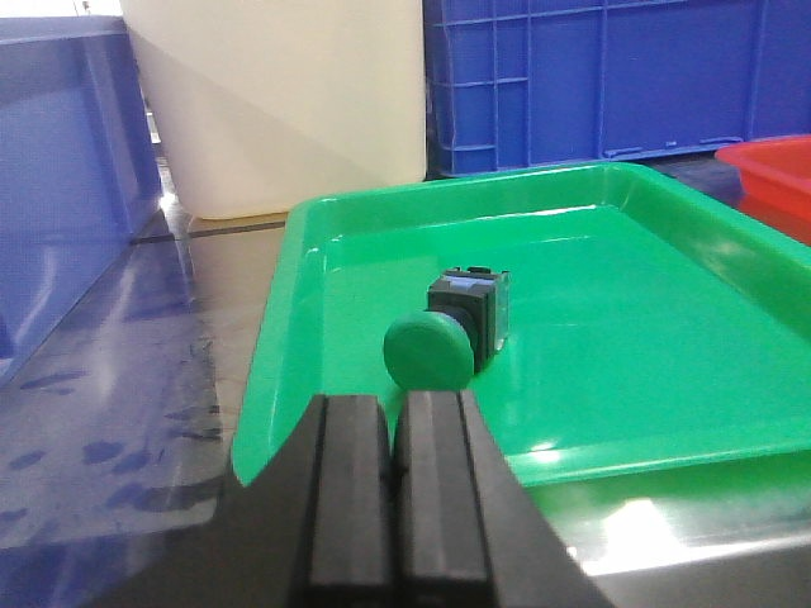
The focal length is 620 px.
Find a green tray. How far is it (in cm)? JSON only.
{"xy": [657, 351], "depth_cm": 28.3}
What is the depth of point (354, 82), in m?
0.501
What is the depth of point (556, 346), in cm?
29.6
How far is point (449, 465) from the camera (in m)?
0.086
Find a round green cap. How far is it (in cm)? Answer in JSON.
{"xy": [426, 347], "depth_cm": 25.2}
